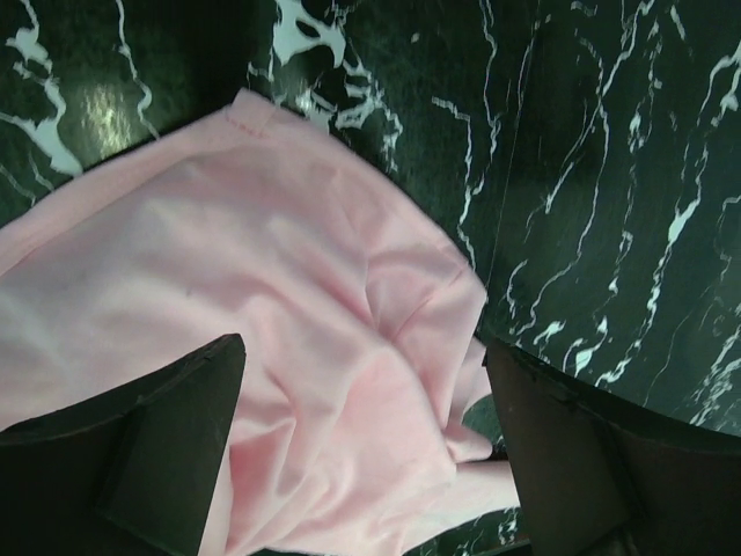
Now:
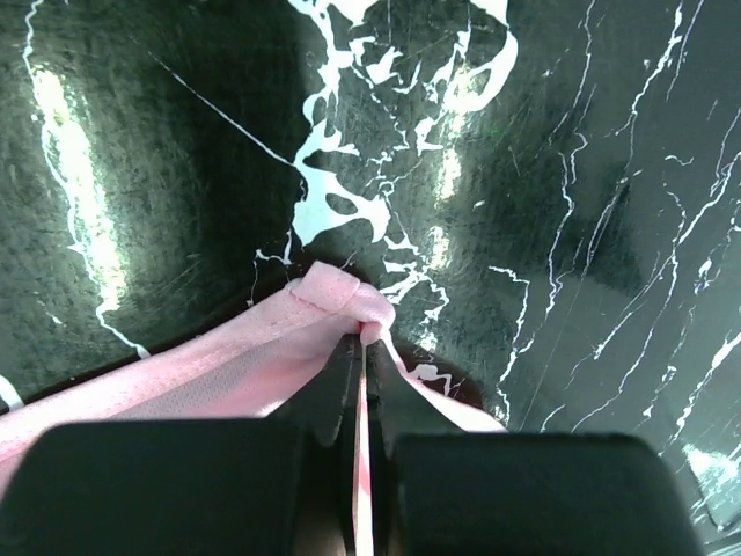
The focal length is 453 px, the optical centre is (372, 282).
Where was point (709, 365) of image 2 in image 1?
[665, 239]
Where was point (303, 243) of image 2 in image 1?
[282, 63]
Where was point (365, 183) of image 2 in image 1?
[323, 13]
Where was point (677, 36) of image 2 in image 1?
out of view
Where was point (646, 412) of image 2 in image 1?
[612, 286]
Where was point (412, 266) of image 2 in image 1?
[368, 93]
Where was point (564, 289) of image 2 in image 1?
[503, 130]
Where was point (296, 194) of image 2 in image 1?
[274, 17]
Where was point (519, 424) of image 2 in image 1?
[486, 274]
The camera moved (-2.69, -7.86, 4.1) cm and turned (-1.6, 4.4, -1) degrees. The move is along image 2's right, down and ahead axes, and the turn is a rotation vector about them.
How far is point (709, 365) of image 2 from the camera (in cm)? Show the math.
In image 1: (665, 239)
Lens distortion: small
Corrected for the turn = (665, 239) rotated by (1.6, -4.4, 1) degrees = (619, 233)
Shift in y = 233 − 365 = -132 px
Pixels from centre = 233 − 282 = -49 px
Depth = (focal length × move down − pixels from centre × move ahead) / shift = (453 × (-7.86) − (-49) × 4.1) / (-132) = (-3560.58 − (-200.9)) / (-132) = -3359.68 / (-132) = 25.5 cm
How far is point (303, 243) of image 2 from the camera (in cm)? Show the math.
In image 1: (282, 63)
Lens distortion: small
Corrected for the turn = (282, 63) rotated by (1.6, -4.4, 1) degrees = (248, 41)
Shift in y = 41 − 243 = -202 px
Pixels from centre = 41 − 282 = -241 px
Depth = (focal length × move down − pixels from centre × move ahead) / shift = (453 × (-7.86) − (-241) × 4.1) / (-202) = (-3560.58 − (-988.1)) / (-202) = -2572.48 / (-202) = 12.7 cm
